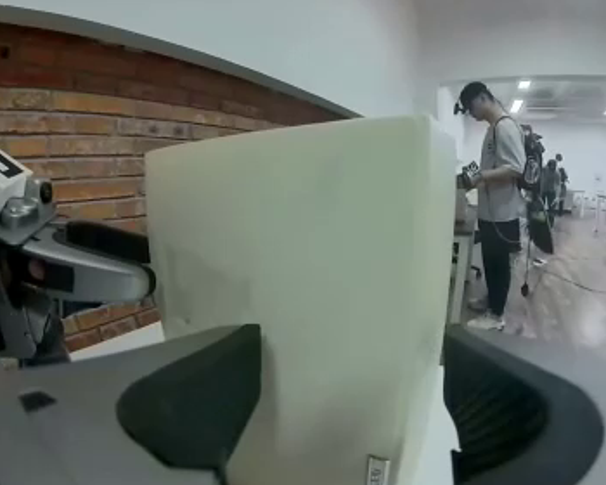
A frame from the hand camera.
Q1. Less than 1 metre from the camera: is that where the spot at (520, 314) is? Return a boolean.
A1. False

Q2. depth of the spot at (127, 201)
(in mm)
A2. 733 millimetres

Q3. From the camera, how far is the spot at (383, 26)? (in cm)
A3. 153.5 centimetres

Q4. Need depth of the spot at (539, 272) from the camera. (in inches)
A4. 85.1 inches

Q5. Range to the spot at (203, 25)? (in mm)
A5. 634 millimetres

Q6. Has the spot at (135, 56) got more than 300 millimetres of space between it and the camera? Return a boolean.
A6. True

